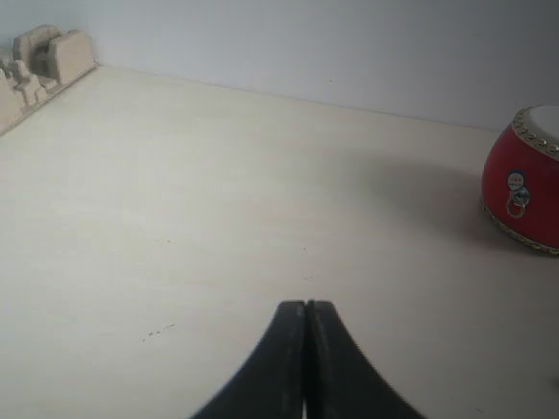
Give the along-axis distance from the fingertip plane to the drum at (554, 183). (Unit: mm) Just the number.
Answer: 284
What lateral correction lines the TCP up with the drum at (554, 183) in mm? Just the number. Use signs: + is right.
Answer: +209
